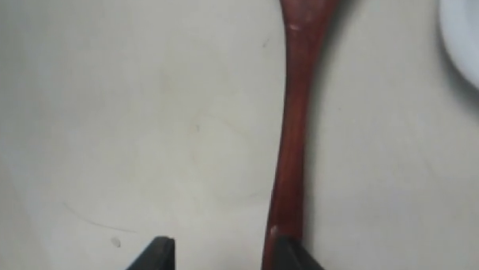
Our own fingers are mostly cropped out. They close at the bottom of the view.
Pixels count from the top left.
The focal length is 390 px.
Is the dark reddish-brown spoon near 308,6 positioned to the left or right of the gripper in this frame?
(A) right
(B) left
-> A
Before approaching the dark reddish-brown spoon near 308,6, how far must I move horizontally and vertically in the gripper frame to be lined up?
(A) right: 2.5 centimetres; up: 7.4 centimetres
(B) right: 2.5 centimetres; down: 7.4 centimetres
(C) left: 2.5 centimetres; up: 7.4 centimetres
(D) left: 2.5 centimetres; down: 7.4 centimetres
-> A
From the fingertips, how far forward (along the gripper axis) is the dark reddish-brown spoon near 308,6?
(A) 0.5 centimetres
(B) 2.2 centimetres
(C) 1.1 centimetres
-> B
